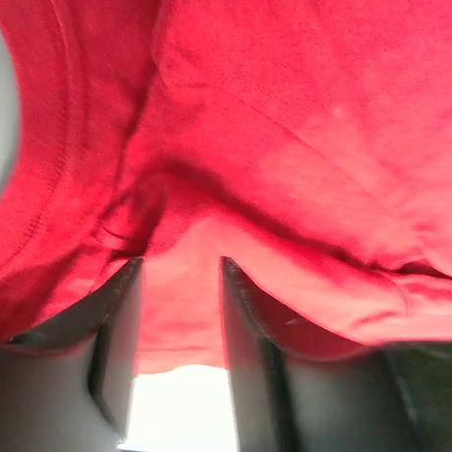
Horizontally, the red cloth located at [271, 130] is offset from the gripper to the right.
In the pointing direction, the distance still to close between the jaws and the red cloth located at [271, 130] is 5.1cm.
